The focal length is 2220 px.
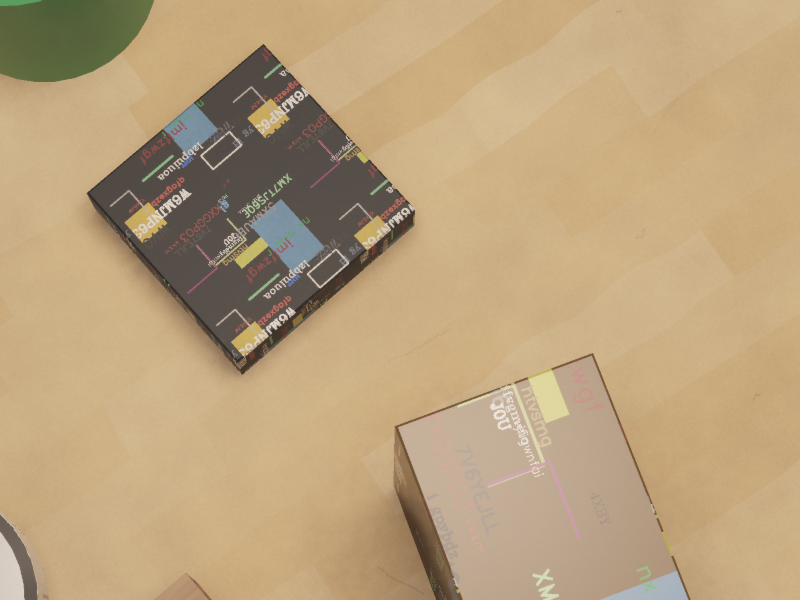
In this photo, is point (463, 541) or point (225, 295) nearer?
point (463, 541)

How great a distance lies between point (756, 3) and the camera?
0.857 meters

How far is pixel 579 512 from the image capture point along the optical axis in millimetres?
658

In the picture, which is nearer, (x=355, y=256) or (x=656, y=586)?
(x=656, y=586)

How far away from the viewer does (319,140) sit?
0.817 m

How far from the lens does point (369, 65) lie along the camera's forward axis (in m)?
0.852

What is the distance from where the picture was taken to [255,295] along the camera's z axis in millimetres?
805

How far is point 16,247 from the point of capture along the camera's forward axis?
83.7cm

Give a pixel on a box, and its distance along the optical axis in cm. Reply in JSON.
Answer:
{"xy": [252, 208], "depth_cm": 81.1}

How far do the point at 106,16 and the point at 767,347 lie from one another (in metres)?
0.274

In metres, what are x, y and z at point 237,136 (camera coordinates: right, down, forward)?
(-0.060, -0.060, 0.817)

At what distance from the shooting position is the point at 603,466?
2.169ft

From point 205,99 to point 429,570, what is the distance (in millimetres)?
192

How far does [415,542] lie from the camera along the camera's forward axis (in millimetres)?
809

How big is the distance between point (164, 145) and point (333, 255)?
0.075 m

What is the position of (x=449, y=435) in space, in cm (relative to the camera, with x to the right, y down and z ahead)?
(1.5, 4.0, 66.3)

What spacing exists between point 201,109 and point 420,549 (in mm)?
180
